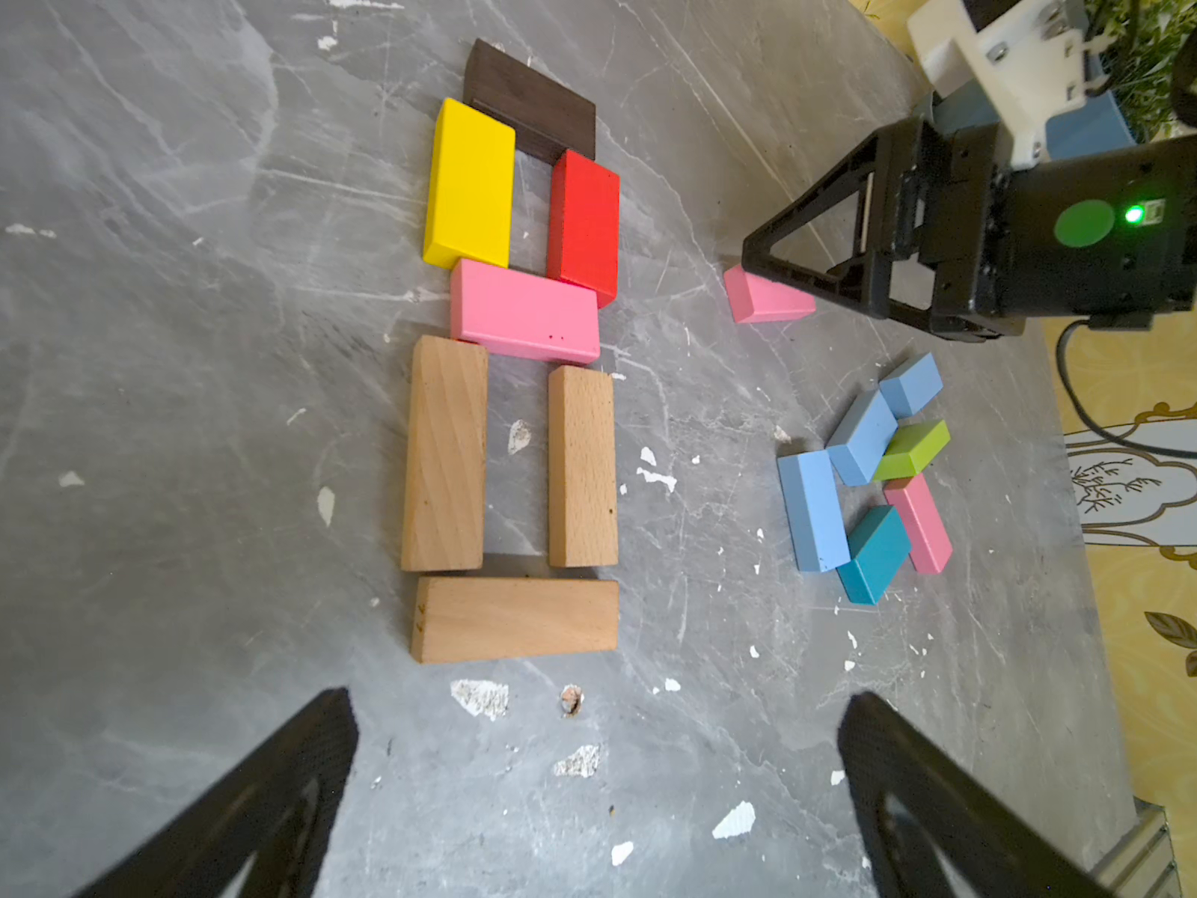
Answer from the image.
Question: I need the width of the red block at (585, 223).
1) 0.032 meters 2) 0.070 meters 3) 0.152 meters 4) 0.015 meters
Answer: 1

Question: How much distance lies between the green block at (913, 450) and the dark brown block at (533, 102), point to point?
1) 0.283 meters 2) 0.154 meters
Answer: 1

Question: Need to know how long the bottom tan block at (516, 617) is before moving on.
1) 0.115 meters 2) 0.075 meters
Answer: 2

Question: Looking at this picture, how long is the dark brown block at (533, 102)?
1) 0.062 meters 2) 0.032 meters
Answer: 1

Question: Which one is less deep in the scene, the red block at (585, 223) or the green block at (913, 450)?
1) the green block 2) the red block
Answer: 2

